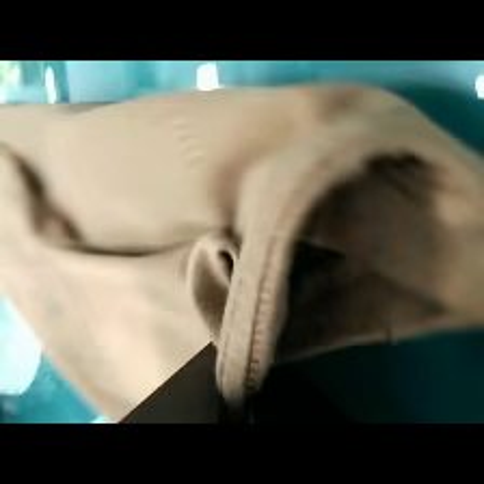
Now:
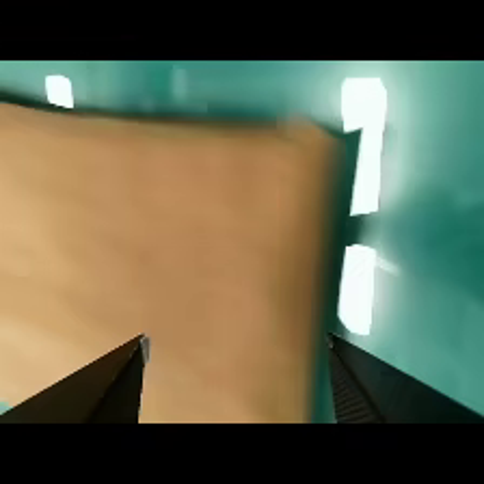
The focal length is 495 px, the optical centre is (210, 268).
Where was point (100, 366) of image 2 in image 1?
on the gripper
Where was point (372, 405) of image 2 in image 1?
on the gripper
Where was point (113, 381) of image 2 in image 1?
on the gripper
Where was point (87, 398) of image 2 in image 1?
on the gripper
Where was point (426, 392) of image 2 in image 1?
on the gripper
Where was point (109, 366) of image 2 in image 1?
on the gripper
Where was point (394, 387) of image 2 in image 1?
on the gripper
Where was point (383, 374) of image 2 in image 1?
on the gripper
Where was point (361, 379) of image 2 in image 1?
on the gripper
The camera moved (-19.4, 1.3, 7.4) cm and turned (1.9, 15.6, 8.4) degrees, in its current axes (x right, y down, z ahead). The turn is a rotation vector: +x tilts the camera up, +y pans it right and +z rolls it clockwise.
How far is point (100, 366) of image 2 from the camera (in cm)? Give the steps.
In image 1: it moves with the camera, so can't triangulate
Estimated depth: about 14.0 cm
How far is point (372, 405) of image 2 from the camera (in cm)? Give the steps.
In image 1: it moves with the camera, so can't triangulate
Estimated depth: about 12.6 cm
